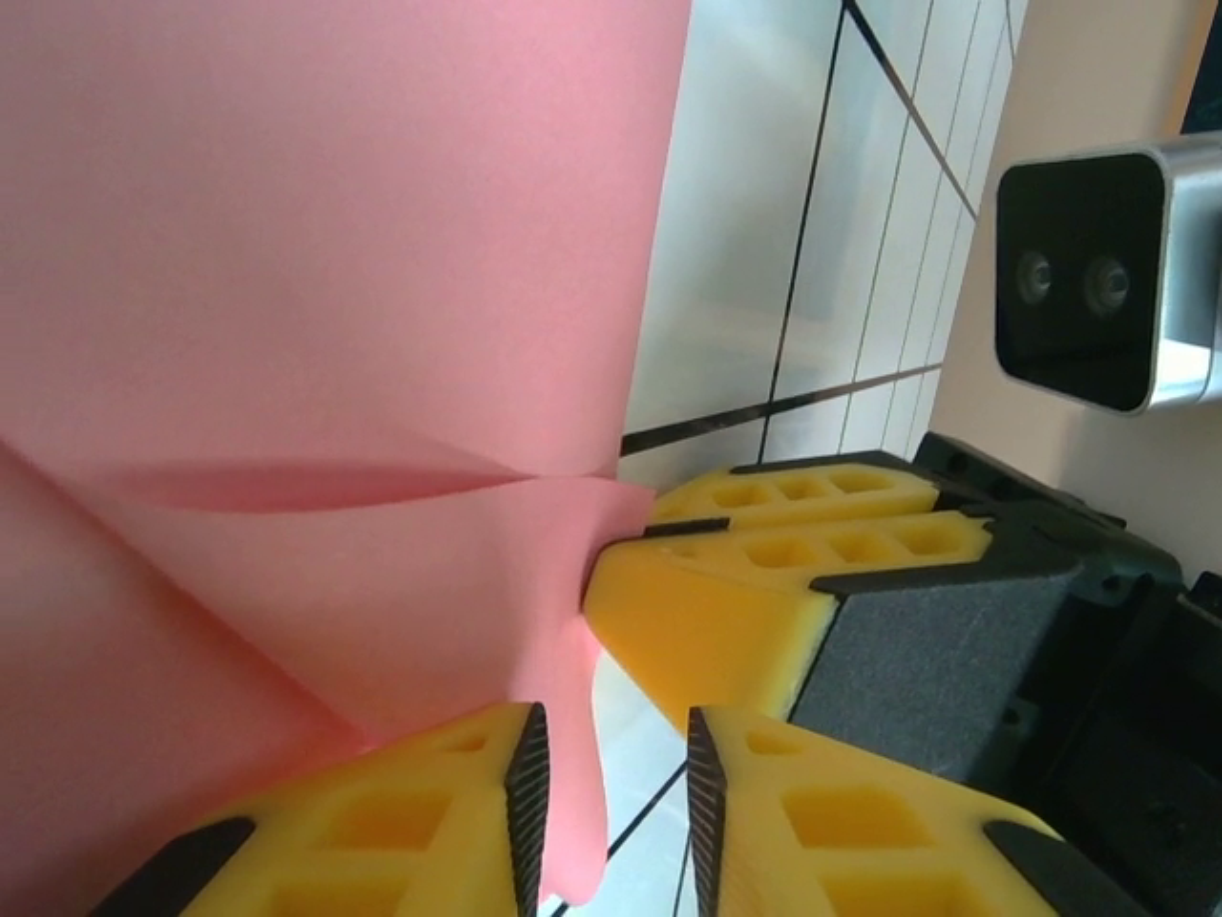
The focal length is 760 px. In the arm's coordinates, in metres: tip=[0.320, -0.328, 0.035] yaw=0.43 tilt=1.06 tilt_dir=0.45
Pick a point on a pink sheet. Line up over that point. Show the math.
Pink sheet: at (325, 249)
Spot straight below the gripper: (471, 676)
Error right in the image ≈ -0.011 m
Error up in the image ≈ 0.059 m
Image right, in the arm's axes = (cos(yaw), sin(yaw)) = (cos(0.43), sin(0.43)) = (0.909, 0.417)
Image up, in the arm's axes = (-sin(yaw), cos(yaw)) = (-0.417, 0.909)
Move = error right × image right + error up × image up = -0.011 × (0.909, 0.417) + 0.059 × (-0.417, 0.909) = (-0.035, 0.049) m
New position = tip + move = (0.320, -0.328) + (-0.035, 0.049) = (0.285, -0.279) m
Distance to move = √((-0.035)² + 0.049²) = 0.060 m
Lined up before moving (within 0.02 m)? 0.060 ≥ 0.02, so no
